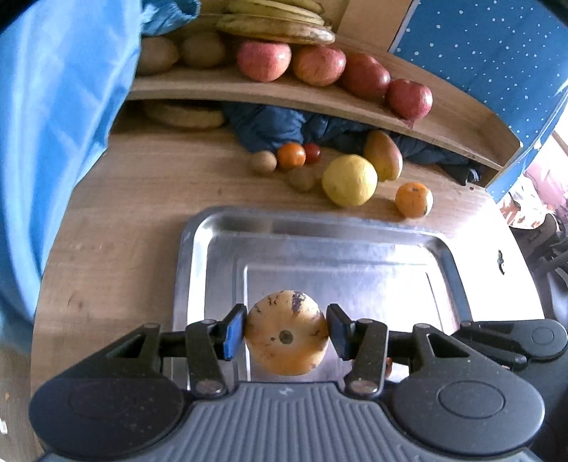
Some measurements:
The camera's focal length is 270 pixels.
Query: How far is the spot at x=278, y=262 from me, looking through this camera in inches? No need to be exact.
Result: approx. 9in
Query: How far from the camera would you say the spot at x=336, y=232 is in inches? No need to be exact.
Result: approx. 10in
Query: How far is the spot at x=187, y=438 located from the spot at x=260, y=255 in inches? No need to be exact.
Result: approx. 8in
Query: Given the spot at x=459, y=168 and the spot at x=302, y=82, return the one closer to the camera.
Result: the spot at x=302, y=82
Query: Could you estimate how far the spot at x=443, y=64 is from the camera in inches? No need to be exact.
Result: approx. 12in
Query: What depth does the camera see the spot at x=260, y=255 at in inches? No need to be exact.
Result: approx. 9in
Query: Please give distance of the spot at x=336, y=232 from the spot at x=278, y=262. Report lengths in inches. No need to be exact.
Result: approx. 3in
